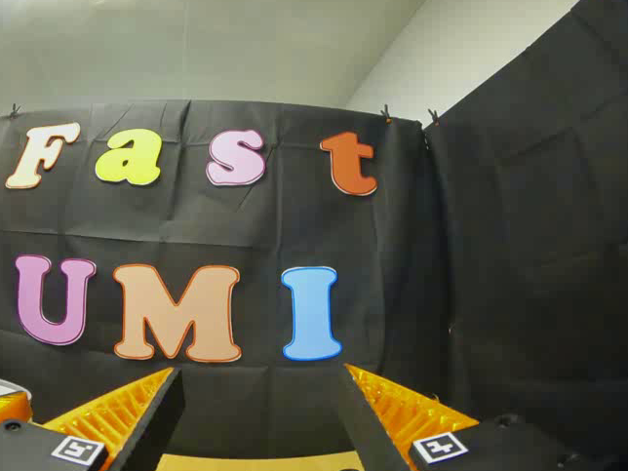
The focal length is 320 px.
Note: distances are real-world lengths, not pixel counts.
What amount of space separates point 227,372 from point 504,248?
90.8cm

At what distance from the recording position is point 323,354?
814mm

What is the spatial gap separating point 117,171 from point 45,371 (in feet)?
2.463

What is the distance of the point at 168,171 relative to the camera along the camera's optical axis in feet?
3.033

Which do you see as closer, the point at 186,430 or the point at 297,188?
the point at 186,430

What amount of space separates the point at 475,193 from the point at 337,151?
51.4 centimetres

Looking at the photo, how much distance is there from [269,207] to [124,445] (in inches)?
35.46

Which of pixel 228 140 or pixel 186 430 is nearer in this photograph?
pixel 186 430

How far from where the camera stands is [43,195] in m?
0.755

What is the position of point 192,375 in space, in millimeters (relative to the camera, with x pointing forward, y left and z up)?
(707, 298, -408)

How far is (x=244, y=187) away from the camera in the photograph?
96.1 centimetres

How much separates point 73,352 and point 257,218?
0.699m

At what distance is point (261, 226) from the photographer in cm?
91.5

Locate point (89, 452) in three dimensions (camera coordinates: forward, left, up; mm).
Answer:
(48, 55, -64)

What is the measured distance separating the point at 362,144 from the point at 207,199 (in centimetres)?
61.1

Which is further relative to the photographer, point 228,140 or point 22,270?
point 228,140

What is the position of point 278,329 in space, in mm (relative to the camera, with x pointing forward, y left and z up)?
(813, 88, -278)

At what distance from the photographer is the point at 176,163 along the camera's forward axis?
943mm

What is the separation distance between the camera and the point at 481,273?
0.945 metres

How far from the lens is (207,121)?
3.404ft

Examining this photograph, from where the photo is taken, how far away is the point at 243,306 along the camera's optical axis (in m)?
0.816
